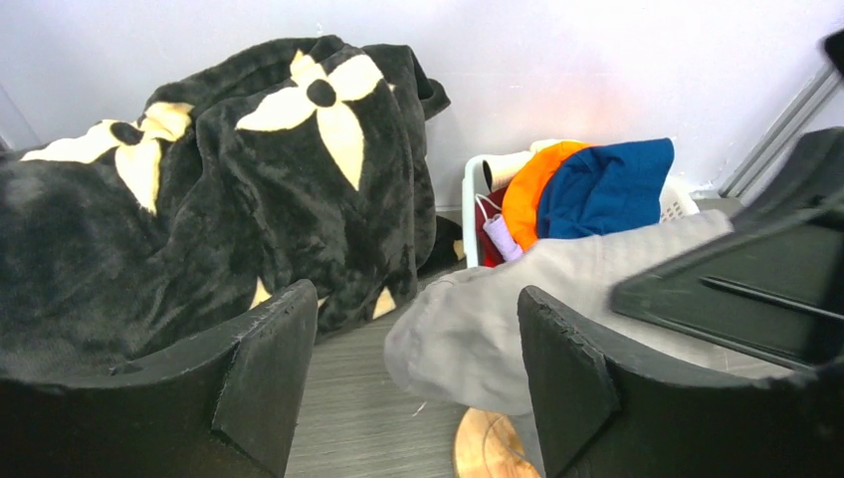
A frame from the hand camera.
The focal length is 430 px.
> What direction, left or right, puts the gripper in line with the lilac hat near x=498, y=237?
With the gripper as reference, the lilac hat near x=498, y=237 sits to the right.
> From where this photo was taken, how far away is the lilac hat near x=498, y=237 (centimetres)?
The camera sees the lilac hat near x=498, y=237 at a depth of 55.7 cm.
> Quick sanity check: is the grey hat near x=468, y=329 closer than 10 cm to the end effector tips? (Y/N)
Y
